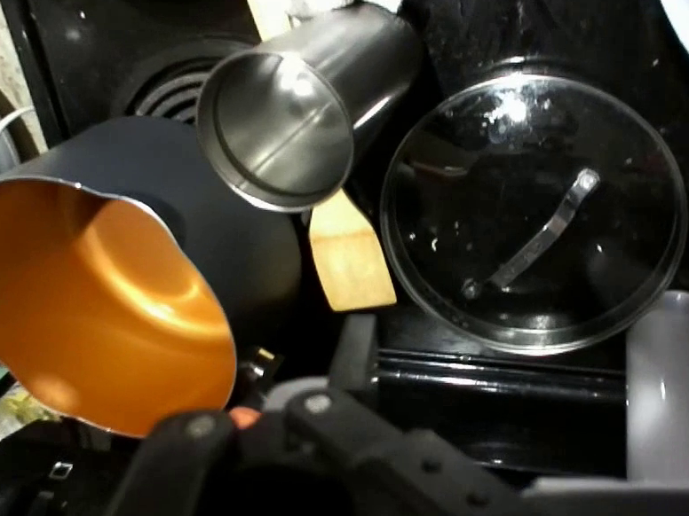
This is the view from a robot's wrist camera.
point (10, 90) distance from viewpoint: 25.0 in
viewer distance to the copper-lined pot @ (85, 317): 24.0 in
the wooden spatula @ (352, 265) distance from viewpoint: 21.3 in
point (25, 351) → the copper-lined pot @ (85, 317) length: 2.4 in
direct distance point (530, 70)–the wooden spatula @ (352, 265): 8.2 in
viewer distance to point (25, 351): 21.9 in
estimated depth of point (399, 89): 16.6 in
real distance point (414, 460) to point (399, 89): 14.2 in
